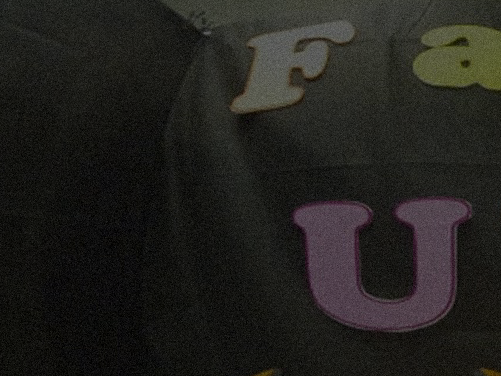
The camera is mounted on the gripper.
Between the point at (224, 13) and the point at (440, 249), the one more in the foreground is the point at (440, 249).
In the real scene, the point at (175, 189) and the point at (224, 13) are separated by 90 centimeters, point to point.
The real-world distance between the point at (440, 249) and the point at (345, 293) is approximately 20 centimeters.
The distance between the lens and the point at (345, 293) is 64 centimeters.
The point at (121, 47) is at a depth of 81 centimeters.
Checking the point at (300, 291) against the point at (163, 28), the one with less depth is the point at (300, 291).
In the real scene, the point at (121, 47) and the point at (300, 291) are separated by 76 centimeters, point to point.
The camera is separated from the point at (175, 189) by 89 centimeters.
